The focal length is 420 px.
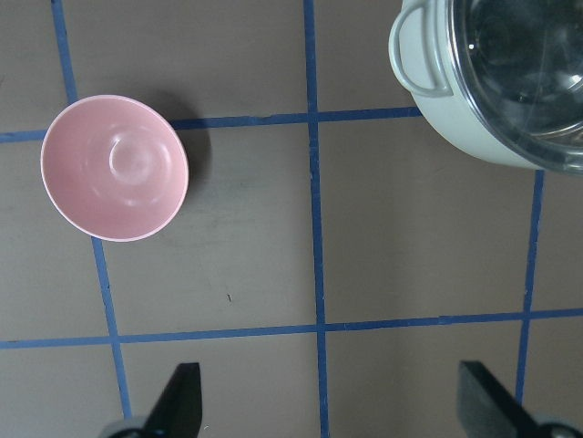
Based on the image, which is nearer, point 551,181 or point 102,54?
point 102,54

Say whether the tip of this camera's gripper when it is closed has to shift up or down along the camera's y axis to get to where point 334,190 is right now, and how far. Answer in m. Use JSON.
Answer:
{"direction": "up", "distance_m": 0.088}

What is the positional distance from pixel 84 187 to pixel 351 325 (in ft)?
1.059

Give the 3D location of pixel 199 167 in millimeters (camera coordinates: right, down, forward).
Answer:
(-101, -53, 441)

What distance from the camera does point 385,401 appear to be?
0.515m

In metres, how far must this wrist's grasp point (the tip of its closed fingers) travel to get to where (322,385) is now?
0.377

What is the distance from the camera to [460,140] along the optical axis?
1.235ft

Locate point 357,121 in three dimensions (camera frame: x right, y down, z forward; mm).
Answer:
(64, -99, 432)

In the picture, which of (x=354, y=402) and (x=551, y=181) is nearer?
(x=551, y=181)

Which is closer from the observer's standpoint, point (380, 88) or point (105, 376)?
point (380, 88)

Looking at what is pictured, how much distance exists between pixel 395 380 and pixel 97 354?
0.355m

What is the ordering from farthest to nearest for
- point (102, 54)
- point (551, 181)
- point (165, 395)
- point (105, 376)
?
point (105, 376)
point (551, 181)
point (102, 54)
point (165, 395)

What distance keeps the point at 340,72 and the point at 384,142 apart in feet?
0.276

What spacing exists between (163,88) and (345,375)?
1.251 ft

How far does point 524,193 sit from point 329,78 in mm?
243

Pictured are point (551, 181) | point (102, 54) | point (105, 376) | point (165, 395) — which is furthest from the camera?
point (105, 376)

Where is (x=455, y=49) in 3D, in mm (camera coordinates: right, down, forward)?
(110, -116, 290)

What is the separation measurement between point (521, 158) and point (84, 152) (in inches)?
15.36

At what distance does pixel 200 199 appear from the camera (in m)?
0.450

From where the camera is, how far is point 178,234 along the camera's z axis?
1.505 feet

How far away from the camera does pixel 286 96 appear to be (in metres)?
0.424

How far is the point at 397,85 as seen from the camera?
0.423 meters

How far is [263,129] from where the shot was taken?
0.432 m

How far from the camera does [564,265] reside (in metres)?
0.474

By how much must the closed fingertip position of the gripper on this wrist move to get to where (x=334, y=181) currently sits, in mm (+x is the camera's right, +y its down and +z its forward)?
(30, -98, 287)

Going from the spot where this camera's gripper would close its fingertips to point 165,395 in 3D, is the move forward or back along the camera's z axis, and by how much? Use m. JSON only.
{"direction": "back", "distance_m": 0.037}

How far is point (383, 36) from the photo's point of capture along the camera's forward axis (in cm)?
41.2
